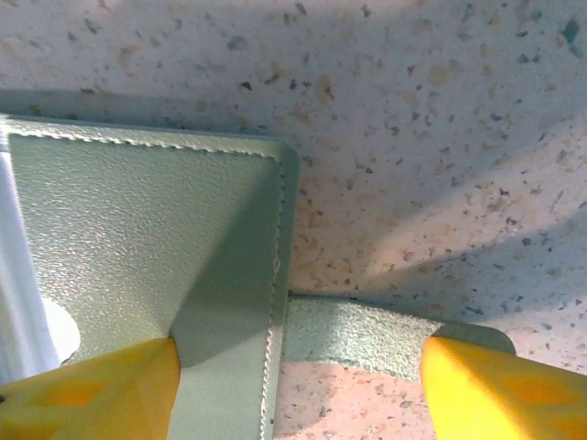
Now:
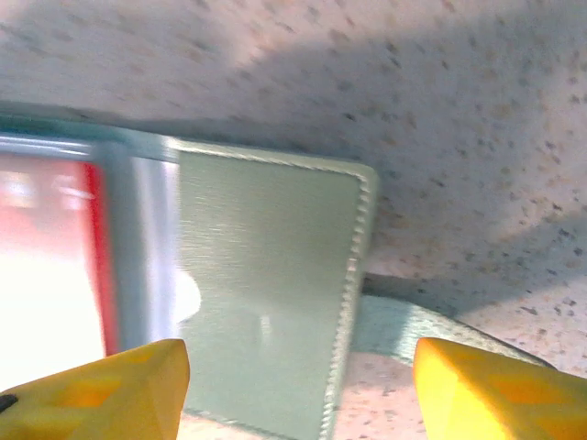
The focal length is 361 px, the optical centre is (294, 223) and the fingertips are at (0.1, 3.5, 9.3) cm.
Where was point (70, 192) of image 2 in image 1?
out of view
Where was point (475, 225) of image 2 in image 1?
[413, 218]
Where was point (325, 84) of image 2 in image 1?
[208, 40]
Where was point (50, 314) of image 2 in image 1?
out of view
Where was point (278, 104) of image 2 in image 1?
[147, 68]
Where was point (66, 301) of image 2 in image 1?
out of view
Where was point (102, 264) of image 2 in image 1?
out of view
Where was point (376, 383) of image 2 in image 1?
[310, 403]
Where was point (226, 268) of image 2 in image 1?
[113, 289]
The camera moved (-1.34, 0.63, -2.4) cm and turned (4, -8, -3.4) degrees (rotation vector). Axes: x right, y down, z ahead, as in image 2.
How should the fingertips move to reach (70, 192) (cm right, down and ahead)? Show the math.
In image 1: out of view, so can't triangulate
Depth by eye ≈ 10.7 cm
Right of the camera ≈ -6.8 cm
Down from the camera ≈ -0.9 cm
From the fingertips = (right, down, depth) - fingertips = (-6.8, -0.9, 10.7) - (0.1, 3.5, 9.3) = (-6.9, -4.4, 1.4) cm
Between the fingers? no
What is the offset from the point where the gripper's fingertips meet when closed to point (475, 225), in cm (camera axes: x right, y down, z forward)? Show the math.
In image 1: (413, 218)
Lens distortion: small
Corrected for the turn = (413, 218) rotated by (-4, 8, 3.4) degrees = (472, 253)
Parallax in y = 253 - 225 = 28 px
Pixels from centre = 253 - 223 = 30 px
Depth = (focal length · move down - pixels from centre · move ahead) / parallax = (361 · 0.63 - 30 · (-2.4)) / 28 = (227.43 - (-72)) / 28 = 299.43 / 28 = 10.7 cm
Right of the camera = (x - centre x) · depth / focal length = (475 - 294) · 10.7 / 361 = 5.4 cm
Down from the camera = (y - centre y) · depth / focal length = (225 - 223) · 10.7 / 361 = 0.1 cm
From the fingertips = (right, down, depth) - fingertips = (5.4, 0.1, 10.7) - (0.1, 3.5, 9.3) = (5.3, -3.4, 1.4) cm
Between the fingers? no
